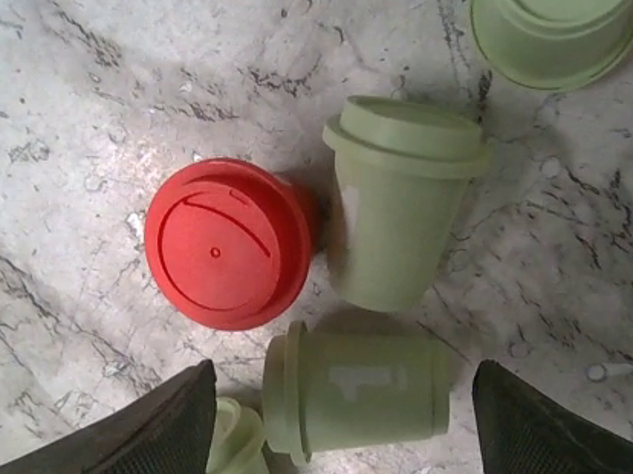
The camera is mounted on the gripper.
Q: Measure the gap from the fingertips to the cup near (338, 390). Measure in cm.
A: 1.0
